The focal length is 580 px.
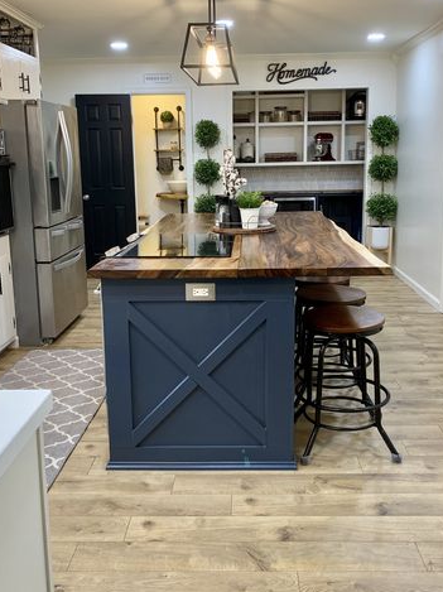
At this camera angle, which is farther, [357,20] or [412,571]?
[357,20]

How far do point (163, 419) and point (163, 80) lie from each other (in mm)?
5283

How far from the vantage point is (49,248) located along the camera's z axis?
14.5ft

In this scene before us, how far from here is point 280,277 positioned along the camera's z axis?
2434 mm

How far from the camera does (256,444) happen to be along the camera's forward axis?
8.87 feet

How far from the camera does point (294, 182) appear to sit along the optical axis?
25.0 feet

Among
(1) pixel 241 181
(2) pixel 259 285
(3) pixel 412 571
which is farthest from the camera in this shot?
(1) pixel 241 181

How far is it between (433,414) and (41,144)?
10.6 feet

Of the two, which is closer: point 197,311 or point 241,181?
point 197,311

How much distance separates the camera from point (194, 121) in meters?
7.03

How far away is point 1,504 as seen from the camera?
39.7 inches

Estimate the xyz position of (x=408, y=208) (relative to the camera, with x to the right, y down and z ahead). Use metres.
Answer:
(2.09, -0.98, 6.40)

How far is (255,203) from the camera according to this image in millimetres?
3559

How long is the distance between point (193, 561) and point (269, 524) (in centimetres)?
35

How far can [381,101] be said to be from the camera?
6910 mm

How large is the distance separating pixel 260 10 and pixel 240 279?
3137 mm

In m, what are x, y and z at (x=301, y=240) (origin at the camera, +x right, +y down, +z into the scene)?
(0.44, -0.31, 3.21)

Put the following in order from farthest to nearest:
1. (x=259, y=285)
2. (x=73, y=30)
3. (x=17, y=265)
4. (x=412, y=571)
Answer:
1. (x=73, y=30)
2. (x=17, y=265)
3. (x=259, y=285)
4. (x=412, y=571)

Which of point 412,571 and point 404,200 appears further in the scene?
point 404,200

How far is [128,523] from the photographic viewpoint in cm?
235

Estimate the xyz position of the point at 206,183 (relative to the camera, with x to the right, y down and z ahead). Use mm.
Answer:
(-186, -1385, 7054)

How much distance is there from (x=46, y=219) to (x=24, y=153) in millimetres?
502

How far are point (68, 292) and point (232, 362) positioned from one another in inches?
102
